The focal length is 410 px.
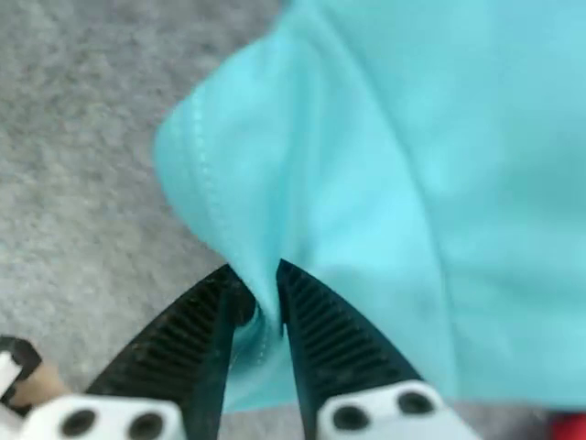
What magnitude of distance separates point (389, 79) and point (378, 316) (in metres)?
0.073

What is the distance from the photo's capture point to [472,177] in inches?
4.45

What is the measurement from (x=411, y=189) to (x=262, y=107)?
47mm

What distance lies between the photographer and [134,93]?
110mm

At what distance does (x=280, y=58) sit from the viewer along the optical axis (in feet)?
0.332

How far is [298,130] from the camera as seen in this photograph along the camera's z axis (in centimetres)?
10.9

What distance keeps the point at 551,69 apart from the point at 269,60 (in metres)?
0.069

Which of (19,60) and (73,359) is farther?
(73,359)

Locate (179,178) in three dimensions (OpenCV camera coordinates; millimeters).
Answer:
(-31, -10, 117)

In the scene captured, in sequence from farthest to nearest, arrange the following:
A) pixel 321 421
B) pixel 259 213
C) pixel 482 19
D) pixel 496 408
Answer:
pixel 496 408, pixel 259 213, pixel 482 19, pixel 321 421

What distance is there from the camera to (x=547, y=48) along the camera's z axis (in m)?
0.099

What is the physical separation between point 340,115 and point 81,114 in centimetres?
7.0

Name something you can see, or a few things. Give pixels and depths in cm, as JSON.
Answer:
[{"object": "teal shirt", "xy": [385, 165], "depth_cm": 11.3}]

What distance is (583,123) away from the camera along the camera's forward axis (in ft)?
0.347

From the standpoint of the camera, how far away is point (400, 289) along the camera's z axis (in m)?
0.129

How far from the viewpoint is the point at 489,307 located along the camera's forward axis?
13.1cm

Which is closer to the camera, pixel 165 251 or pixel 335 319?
pixel 335 319

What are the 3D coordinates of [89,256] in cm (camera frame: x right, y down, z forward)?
(-6.5, 1.4, 13.6)
